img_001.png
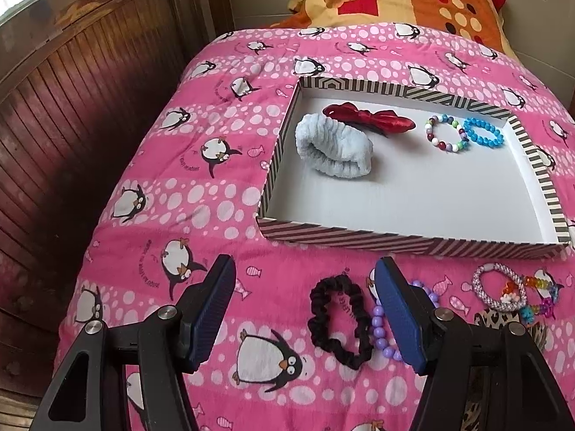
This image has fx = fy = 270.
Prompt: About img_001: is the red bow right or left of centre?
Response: Right.

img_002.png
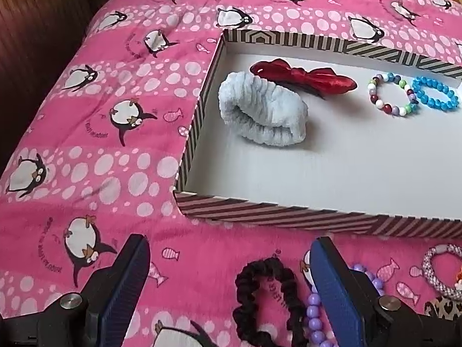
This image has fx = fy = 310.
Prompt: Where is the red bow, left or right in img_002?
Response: Right.

